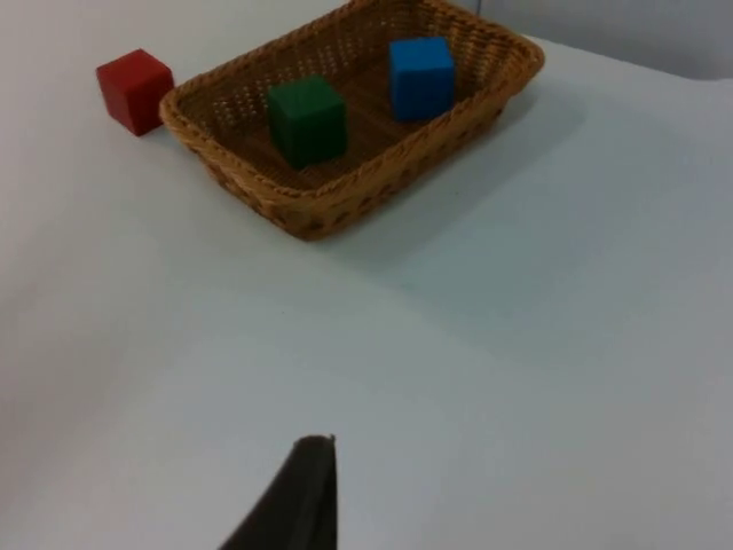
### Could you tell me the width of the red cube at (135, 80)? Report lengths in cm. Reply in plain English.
Close to 6.7 centimeters.

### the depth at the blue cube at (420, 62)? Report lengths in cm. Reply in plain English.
It's 59.5 centimeters away.

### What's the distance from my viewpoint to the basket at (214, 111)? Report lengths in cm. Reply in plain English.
Close to 59.3 centimeters.

